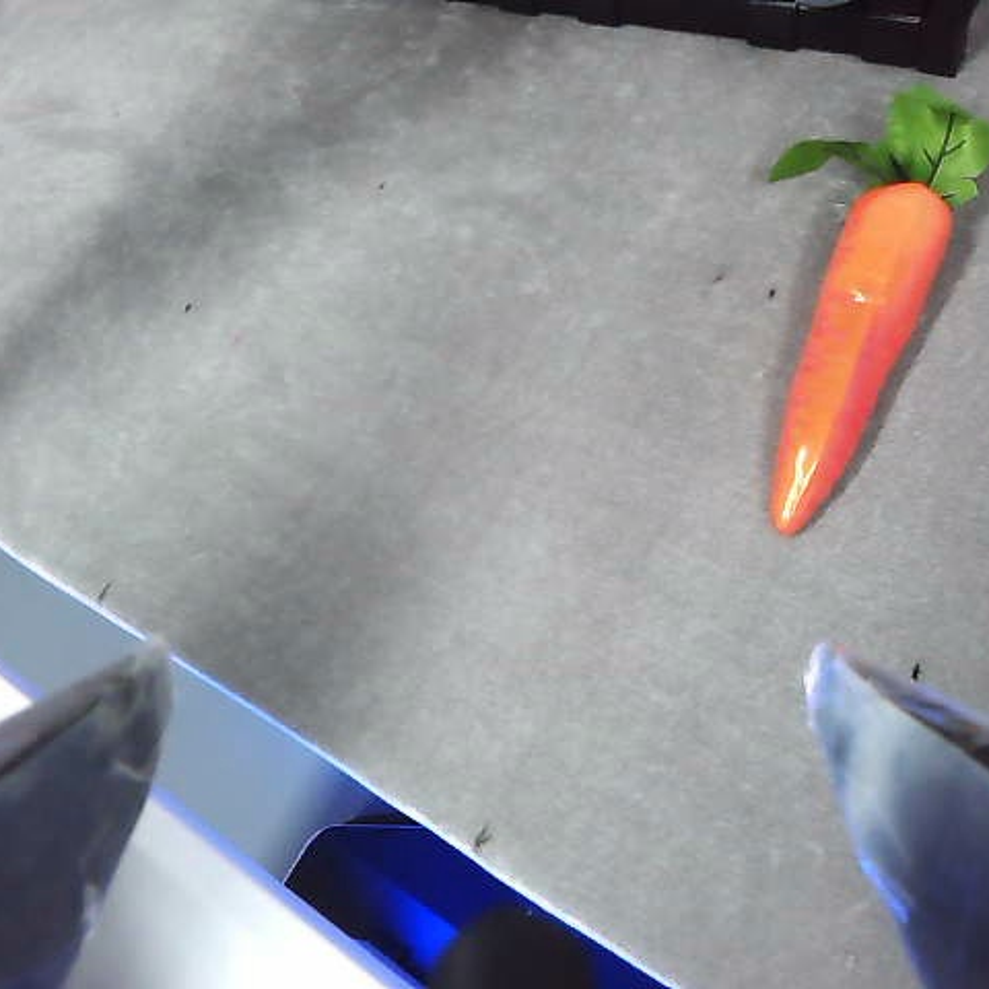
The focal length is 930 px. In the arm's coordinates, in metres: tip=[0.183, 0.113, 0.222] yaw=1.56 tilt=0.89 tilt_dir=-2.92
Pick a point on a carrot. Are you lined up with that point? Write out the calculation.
Carrot: at (856, 340)
Where the gripper would land if lowered vertically: (662, 855)
Offset right in the picture ≈ 0.088 m
Offset up in the picture ≈ 0.170 m
Picture right, in the arm's axes = (cos(yaw), sin(yaw)) = (cos(1.56), sin(1.56)) = (0.011, 1.000)
Picture up, in the arm's axes = (-sin(yaw), cos(yaw)) = (-1.000, 0.011)
Move = offset right × picture right + offset up × picture up = 0.088 × (0.011, 1.000) + 0.170 × (-1.000, 0.011) = (-0.169, 0.090) m
Goal = tip + move = (0.183, 0.113) + (-0.169, 0.090) = (0.014, 0.203) m
Length of the move = √((-0.169)² + 0.090²) = 0.191 m
Lined up (within 0.02 m)? 0.191 ≥ 0.02, so no
